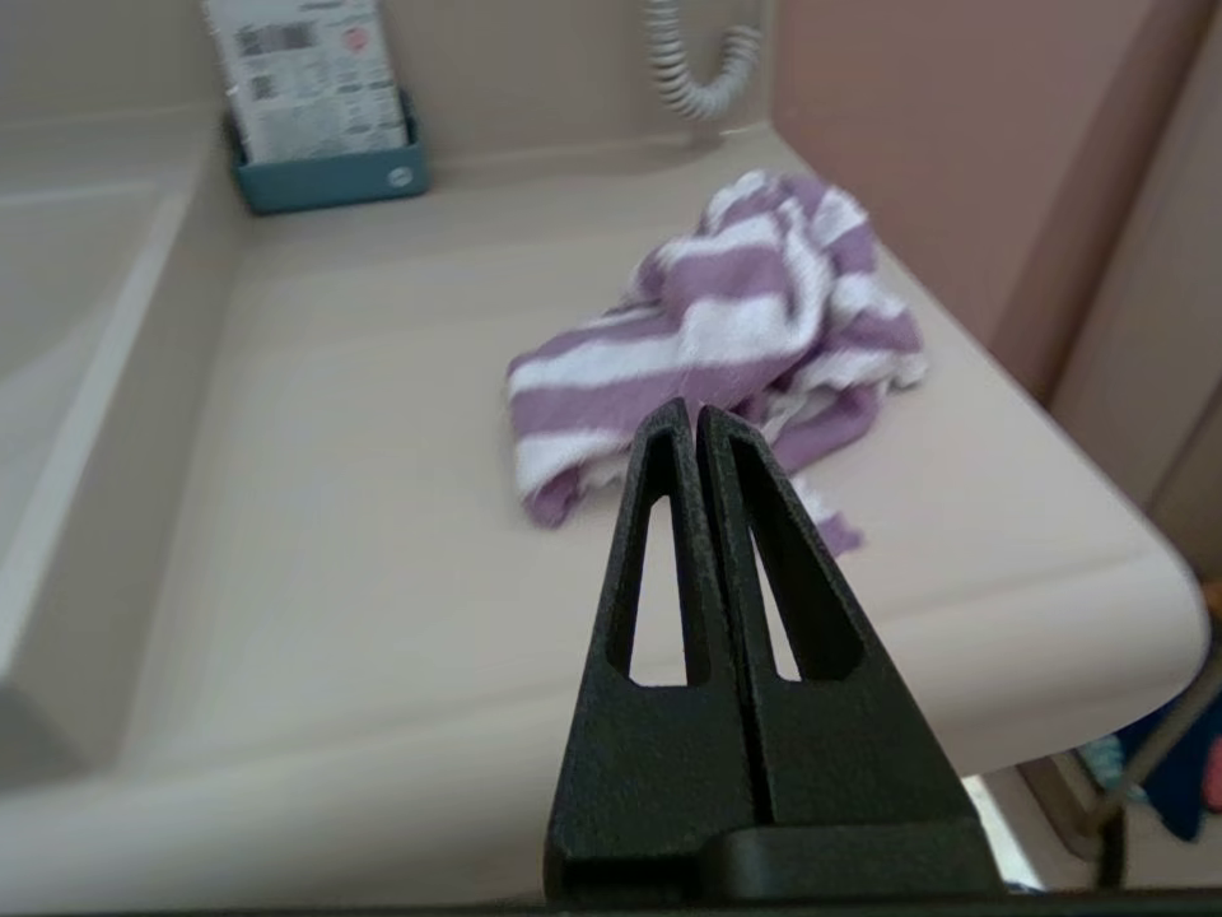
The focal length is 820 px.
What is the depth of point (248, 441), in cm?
35.3
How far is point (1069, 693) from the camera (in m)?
0.296
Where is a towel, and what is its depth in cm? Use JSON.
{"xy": [714, 336], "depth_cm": 30.8}
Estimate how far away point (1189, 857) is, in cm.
97.6
